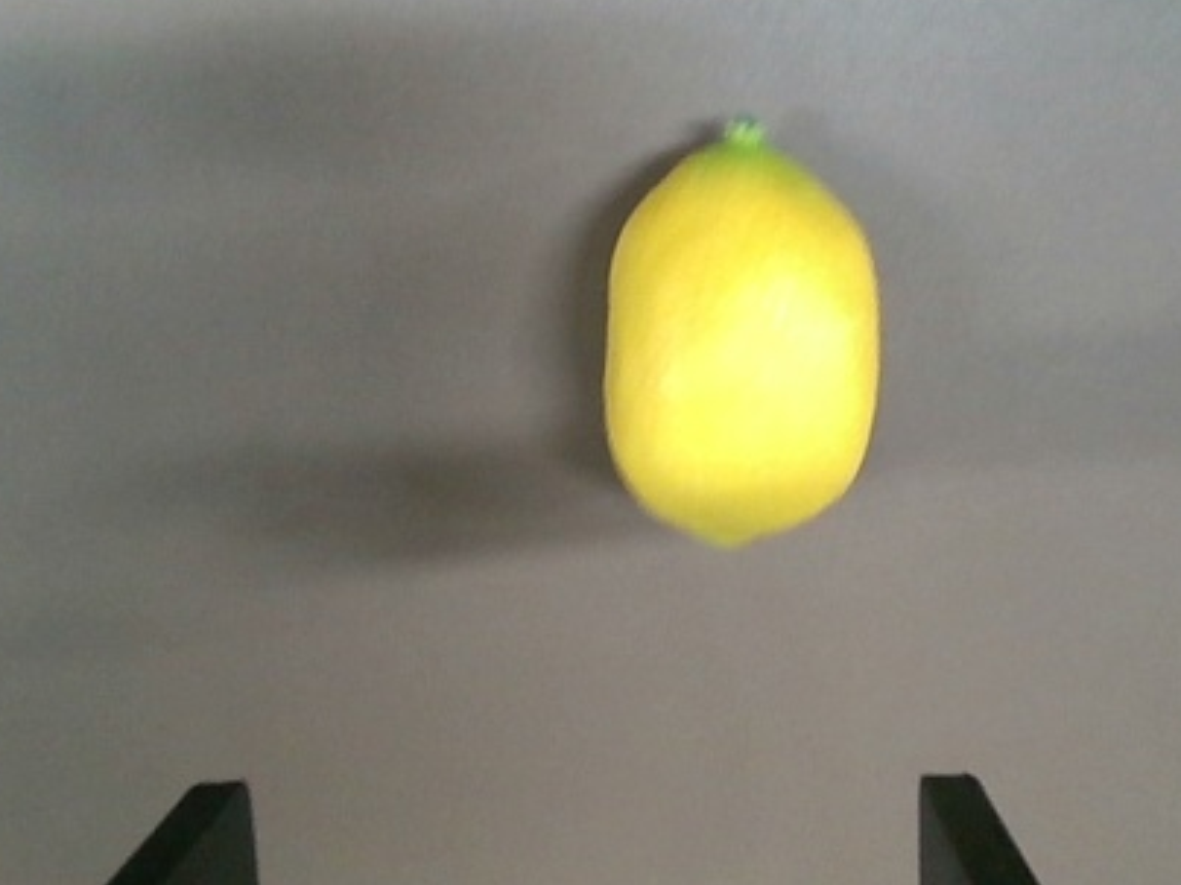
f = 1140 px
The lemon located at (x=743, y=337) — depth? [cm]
About 22.4 centimetres

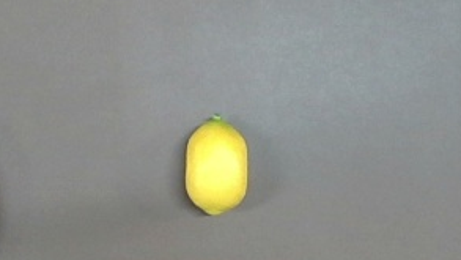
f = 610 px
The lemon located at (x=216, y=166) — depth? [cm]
About 55.1 centimetres

